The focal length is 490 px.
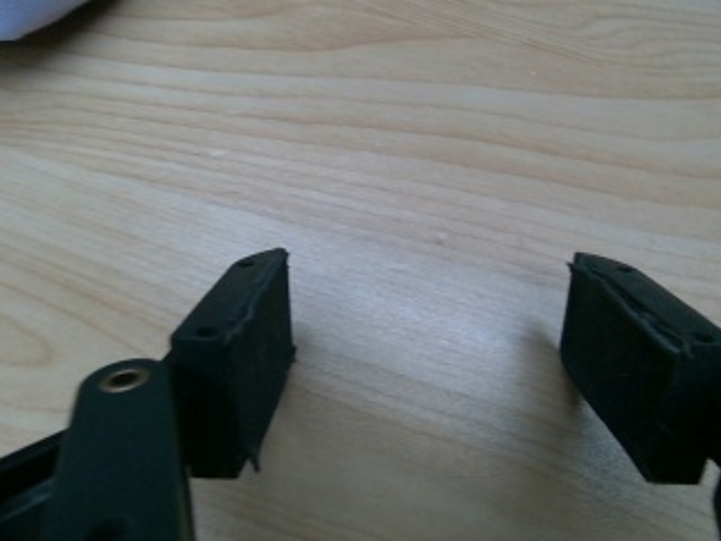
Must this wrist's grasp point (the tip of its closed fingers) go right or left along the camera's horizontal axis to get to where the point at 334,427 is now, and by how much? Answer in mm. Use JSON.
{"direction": "left", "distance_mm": 20}

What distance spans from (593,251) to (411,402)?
0.193 ft

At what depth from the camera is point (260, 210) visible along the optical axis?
126 millimetres

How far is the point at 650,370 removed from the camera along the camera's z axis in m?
0.066

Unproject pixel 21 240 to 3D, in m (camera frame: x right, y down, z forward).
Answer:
(-0.083, -0.007, 0.123)

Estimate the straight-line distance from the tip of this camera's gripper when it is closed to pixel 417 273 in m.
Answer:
0.007

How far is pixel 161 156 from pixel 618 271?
0.116 metres

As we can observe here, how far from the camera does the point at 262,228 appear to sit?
0.404ft

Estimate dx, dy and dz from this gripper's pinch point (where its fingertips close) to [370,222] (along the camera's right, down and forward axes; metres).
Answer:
(-0.012, -0.019, 0.011)

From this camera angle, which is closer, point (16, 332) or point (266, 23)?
point (16, 332)

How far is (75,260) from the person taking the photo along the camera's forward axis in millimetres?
120

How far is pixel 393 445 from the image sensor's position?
0.320 feet

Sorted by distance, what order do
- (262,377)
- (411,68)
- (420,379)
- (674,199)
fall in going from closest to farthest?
(262,377)
(420,379)
(674,199)
(411,68)

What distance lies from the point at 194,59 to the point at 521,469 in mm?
146

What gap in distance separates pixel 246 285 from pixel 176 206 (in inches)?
2.33

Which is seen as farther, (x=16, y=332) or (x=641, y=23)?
(x=641, y=23)

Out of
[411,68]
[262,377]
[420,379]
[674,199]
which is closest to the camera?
[262,377]

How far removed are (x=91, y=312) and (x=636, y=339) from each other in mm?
110

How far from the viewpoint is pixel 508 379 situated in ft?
0.338

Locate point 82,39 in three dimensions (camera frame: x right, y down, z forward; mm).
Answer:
(-88, -73, 159)

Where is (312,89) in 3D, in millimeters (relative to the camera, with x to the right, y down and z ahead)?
(-14, -54, 146)

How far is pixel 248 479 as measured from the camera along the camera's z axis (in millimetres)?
96

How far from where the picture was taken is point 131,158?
0.135 meters

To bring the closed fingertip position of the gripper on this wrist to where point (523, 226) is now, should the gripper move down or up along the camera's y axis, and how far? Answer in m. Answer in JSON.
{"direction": "up", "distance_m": 0.018}

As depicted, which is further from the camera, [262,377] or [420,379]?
[420,379]

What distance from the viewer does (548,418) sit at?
0.324ft

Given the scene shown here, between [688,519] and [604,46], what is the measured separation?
0.449ft
